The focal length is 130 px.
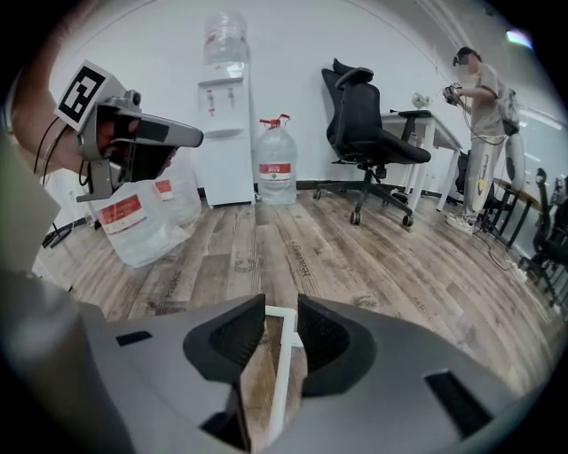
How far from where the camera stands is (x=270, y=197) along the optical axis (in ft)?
2.669

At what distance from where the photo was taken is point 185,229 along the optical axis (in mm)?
563

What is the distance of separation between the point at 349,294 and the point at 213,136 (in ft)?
2.865

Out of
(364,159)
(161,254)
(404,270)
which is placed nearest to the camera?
(404,270)

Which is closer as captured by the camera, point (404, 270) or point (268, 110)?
point (404, 270)

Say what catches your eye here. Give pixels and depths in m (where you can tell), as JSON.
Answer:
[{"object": "handle", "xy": [282, 355], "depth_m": 0.194}, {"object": "water dispenser", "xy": [222, 133]}, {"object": "jug", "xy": [275, 168], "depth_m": 0.726}, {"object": "office chair", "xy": [364, 123]}]

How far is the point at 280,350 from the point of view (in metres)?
0.206

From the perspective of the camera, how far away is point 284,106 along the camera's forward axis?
75.3 centimetres

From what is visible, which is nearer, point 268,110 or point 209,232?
point 209,232

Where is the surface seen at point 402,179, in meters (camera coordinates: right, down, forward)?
(1.491, -0.630, 1.307)

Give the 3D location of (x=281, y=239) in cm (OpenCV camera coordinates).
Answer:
(-0.7, 3.9, 51.1)

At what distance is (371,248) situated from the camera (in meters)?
0.464

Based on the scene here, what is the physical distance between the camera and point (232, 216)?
678mm

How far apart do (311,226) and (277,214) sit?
205 mm

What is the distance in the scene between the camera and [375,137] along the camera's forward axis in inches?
16.56

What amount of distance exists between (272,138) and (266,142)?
4.0cm

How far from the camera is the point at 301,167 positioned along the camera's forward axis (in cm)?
102.4

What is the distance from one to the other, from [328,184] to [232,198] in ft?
2.099
